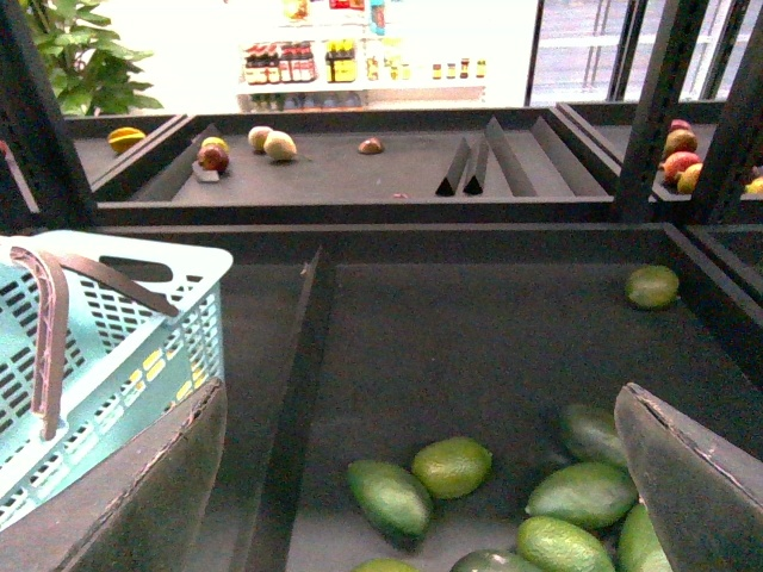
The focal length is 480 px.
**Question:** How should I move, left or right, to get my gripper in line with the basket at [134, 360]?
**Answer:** left

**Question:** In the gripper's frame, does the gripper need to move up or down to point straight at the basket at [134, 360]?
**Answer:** Down

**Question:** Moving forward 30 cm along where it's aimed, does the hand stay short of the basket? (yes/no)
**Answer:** No

